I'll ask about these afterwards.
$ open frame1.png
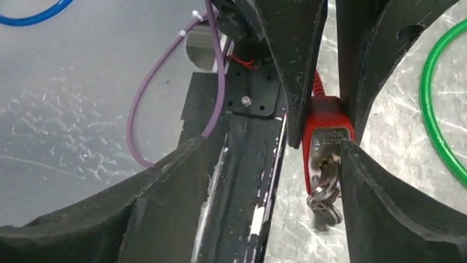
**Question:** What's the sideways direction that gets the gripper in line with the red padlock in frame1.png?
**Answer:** Right

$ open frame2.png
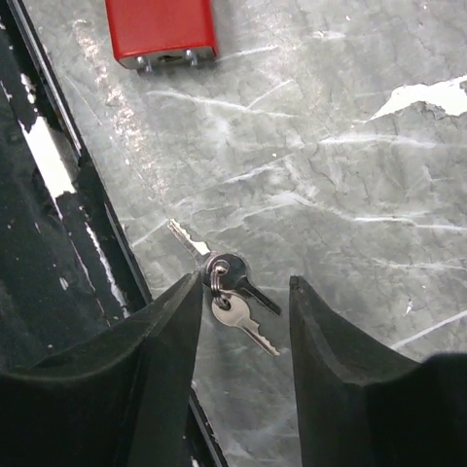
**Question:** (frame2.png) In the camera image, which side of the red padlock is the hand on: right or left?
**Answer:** Right

